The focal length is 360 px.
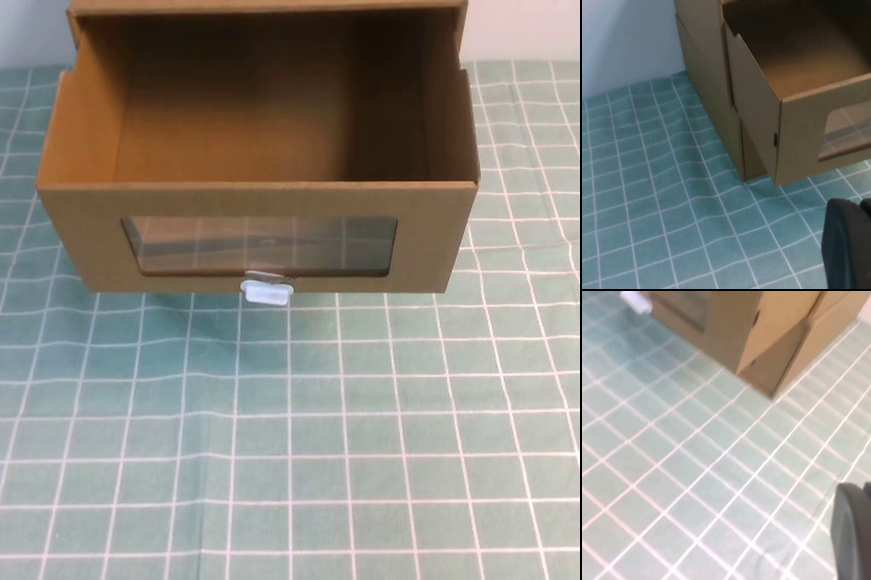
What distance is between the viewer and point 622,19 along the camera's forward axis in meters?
0.599

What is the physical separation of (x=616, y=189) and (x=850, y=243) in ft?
1.468

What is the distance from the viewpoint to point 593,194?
0.493m

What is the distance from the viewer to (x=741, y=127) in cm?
43.0

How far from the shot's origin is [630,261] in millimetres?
415

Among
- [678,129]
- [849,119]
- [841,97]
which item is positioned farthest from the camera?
[678,129]

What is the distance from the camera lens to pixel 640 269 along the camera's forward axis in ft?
1.338

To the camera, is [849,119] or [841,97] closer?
[841,97]

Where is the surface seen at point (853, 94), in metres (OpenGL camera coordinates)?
(0.105, 0.041, -0.309)

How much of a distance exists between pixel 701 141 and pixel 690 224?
148 millimetres

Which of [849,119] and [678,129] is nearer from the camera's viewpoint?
[849,119]

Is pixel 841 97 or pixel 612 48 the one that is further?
pixel 612 48

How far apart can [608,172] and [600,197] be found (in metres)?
0.046

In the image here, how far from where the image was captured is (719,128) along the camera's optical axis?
53.1 cm

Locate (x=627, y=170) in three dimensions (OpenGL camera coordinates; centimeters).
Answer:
(-14.2, -3.8, -52.0)

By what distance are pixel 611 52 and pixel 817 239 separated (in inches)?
17.87

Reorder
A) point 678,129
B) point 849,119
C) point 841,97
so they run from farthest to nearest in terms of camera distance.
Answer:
point 678,129
point 849,119
point 841,97

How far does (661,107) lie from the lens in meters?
0.623

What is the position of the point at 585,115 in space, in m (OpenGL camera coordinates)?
(-0.242, 0.049, -0.621)

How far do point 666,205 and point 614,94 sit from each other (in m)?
0.284

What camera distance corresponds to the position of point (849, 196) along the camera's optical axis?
0.463 m

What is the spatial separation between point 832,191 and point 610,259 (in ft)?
0.930

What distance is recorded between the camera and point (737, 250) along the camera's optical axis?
1.370 feet
